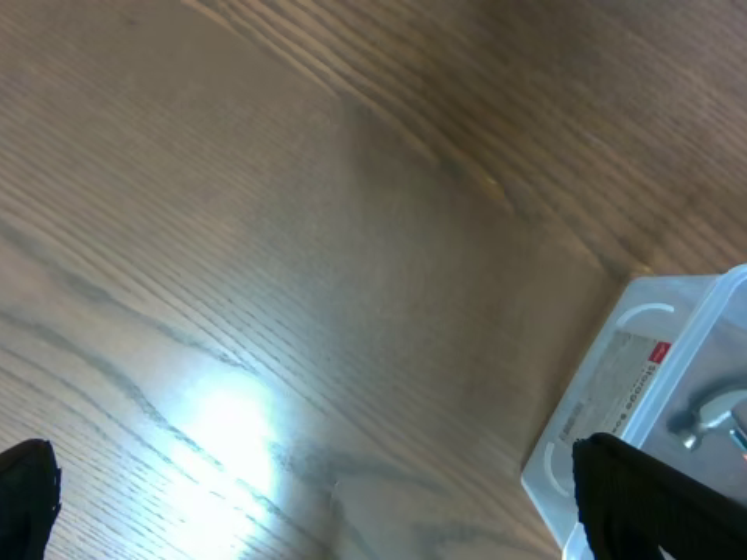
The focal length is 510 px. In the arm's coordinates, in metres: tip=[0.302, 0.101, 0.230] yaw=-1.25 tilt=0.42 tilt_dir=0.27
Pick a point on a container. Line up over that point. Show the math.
Container: pixel (663, 366)
Spot straight below the gripper: (323, 320)
Gap right in the picture: about 0.165 m
Gap up in the picture: about -0.011 m
Picture right, in the arm's axes = (cos(yaw), sin(yaw)) = (cos(-1.25), sin(-1.25)) = (0.315, -0.949)
Picture up, in the arm's axes = (-sin(yaw), cos(yaw)) = (0.949, 0.315)
Move = gap right * picture right + gap up * picture up = 0.165 * (0.315, -0.949) + (-0.011) * (0.949, 0.315) = (0.042, -0.160) m
Goal = tip + move = (0.302, 0.101) + (0.042, -0.160) = (0.344, -0.059) m
Distance to move = sqrt(0.042^2 + (-0.160)^2) = 0.165 m
Lined up to begin with (within 0.02 m)? 0.165 >= 0.02, so no
